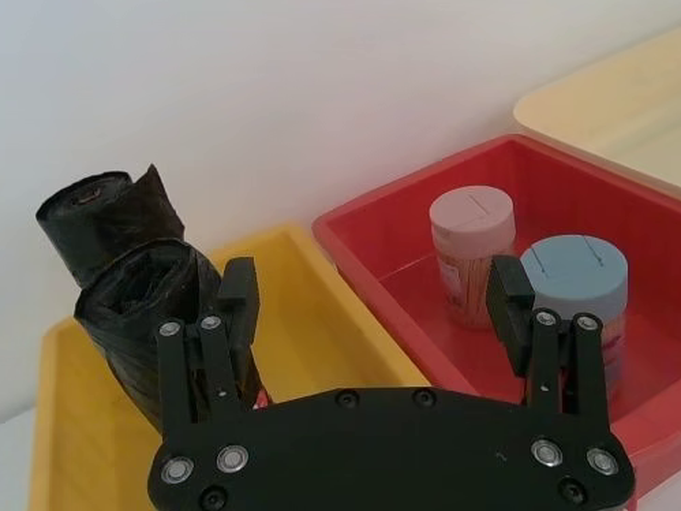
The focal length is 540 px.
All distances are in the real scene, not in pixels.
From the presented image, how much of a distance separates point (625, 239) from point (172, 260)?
29.4 cm

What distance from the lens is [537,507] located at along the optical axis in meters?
0.099

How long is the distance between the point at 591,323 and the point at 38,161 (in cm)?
32.0

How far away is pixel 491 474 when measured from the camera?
0.344 ft

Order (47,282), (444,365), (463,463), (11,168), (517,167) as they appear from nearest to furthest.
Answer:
1. (463,463)
2. (444,365)
3. (11,168)
4. (47,282)
5. (517,167)

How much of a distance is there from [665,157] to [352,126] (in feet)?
1.039

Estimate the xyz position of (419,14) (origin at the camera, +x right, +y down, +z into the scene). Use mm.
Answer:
(62, -188, 409)

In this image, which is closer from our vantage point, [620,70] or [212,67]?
[212,67]

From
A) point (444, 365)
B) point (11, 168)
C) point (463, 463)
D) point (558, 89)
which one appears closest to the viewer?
point (463, 463)

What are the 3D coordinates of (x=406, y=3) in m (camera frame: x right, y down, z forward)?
(0.050, -0.193, 0.400)

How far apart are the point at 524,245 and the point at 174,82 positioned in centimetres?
27.8

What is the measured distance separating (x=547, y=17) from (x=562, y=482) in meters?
0.470

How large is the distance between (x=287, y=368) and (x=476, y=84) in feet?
0.947

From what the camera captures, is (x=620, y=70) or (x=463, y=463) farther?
(x=620, y=70)

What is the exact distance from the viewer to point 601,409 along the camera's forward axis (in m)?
0.133

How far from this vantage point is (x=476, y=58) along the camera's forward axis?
451mm

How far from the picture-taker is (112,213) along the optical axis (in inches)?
10.19

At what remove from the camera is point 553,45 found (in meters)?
0.484

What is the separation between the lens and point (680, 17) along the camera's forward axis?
1.780 feet

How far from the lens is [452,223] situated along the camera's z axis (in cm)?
32.4

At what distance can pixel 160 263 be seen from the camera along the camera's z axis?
7.82 inches

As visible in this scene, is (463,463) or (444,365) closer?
(463,463)

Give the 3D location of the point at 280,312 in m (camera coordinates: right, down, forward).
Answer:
(-0.045, 0.042, 0.410)
